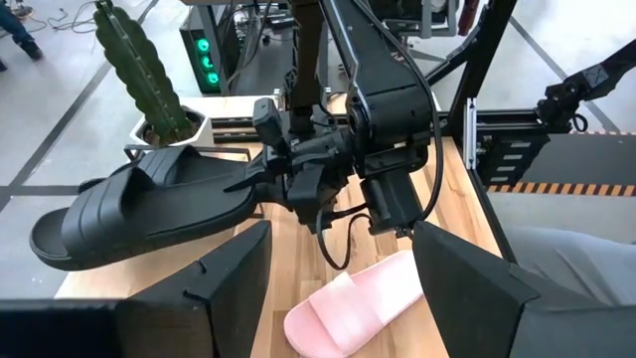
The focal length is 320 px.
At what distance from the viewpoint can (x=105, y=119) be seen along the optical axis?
7.385 feet

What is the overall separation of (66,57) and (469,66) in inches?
136.25

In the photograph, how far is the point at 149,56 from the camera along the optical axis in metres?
0.500

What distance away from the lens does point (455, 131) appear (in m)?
0.764

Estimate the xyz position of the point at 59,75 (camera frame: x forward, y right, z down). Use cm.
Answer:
(263.1, -215.7, -88.2)

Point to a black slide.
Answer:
[139, 215]

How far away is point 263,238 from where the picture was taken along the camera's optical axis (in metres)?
0.090

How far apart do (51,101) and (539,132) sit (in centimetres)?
306.1

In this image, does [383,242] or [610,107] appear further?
[610,107]

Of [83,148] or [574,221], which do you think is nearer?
[574,221]

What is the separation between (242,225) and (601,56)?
3338 mm

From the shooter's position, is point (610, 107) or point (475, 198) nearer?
point (475, 198)

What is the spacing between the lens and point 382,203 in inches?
13.10

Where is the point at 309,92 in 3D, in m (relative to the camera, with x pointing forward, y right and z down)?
(0.694, -0.023, -0.191)

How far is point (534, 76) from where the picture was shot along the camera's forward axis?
244.8cm

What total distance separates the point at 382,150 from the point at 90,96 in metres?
2.842

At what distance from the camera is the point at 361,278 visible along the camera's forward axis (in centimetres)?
51.6

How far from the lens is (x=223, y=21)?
190.8 cm
